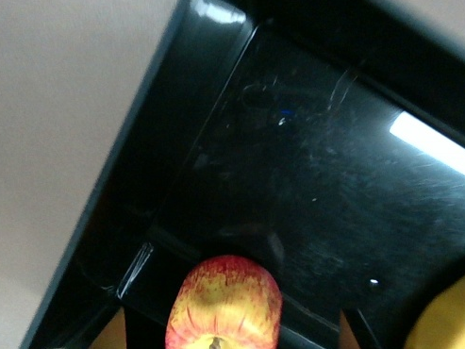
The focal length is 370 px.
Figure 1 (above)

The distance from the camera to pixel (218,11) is 153mm.
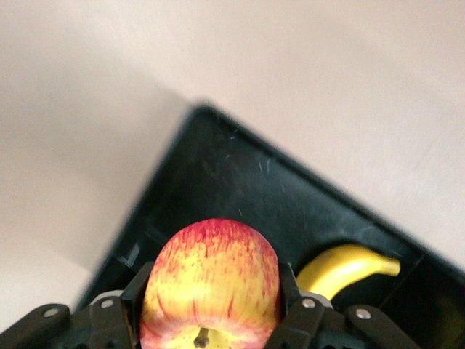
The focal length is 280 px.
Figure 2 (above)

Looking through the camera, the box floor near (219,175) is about 325mm away.
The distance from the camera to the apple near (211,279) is 117mm.
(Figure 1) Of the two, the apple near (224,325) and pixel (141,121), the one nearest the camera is pixel (141,121).
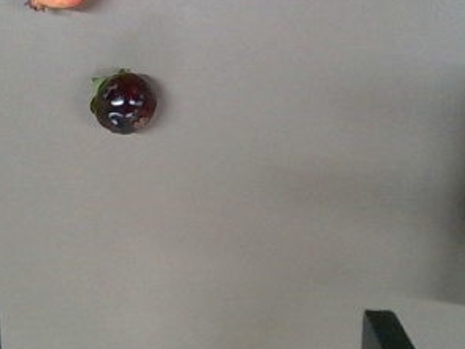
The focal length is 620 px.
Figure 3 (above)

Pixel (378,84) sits 617mm from the camera.
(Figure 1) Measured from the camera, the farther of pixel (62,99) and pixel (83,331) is pixel (62,99).
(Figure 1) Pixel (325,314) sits 250mm from the camera.
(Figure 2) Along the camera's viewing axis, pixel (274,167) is 320mm out.
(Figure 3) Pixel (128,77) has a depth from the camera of 590mm.
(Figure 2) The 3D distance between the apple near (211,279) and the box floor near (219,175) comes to 213mm.
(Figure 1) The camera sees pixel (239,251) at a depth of 251mm.
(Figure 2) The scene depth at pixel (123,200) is 339mm.
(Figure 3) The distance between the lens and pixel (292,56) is 611mm.
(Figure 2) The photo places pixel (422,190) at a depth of 319mm.
